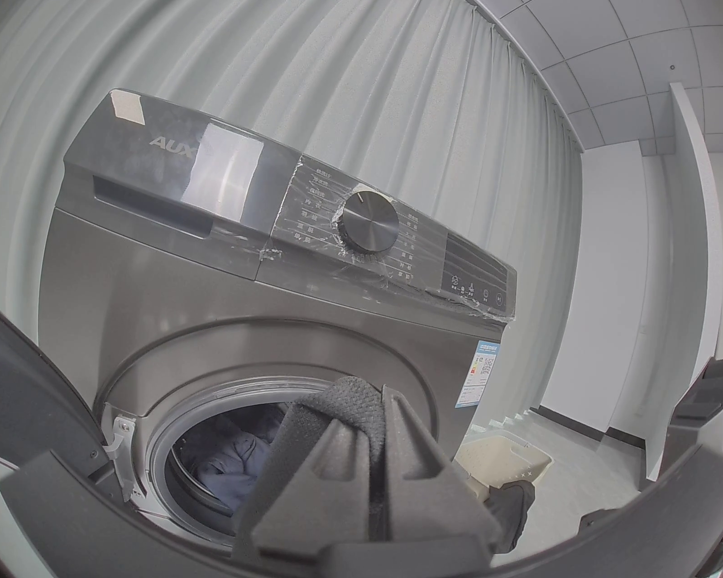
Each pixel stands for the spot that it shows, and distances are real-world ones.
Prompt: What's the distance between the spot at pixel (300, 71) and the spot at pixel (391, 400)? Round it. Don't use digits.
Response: ninety-seven centimetres

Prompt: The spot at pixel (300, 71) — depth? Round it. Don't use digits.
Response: sixty centimetres

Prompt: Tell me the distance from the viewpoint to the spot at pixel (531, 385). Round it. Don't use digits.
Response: one hundred sixty-five centimetres

